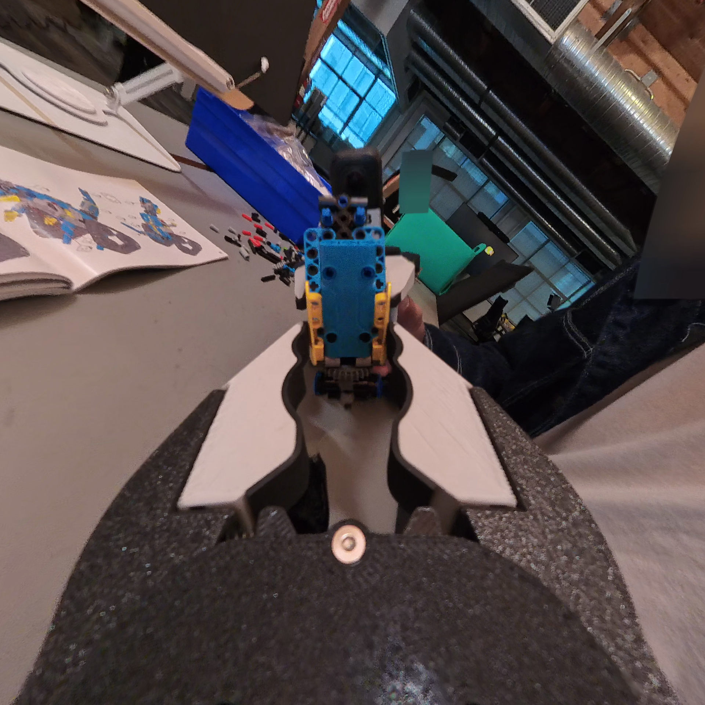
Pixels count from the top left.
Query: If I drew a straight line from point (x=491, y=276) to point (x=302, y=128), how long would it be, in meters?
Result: 3.74 m
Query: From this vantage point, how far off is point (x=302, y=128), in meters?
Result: 3.71 m
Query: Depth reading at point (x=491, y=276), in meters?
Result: 1.19 m
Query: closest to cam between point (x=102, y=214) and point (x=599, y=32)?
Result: point (x=102, y=214)
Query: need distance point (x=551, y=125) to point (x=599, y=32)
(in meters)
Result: 1.82 m
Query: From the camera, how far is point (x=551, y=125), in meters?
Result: 4.26 m
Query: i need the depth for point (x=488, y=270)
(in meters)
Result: 1.30 m
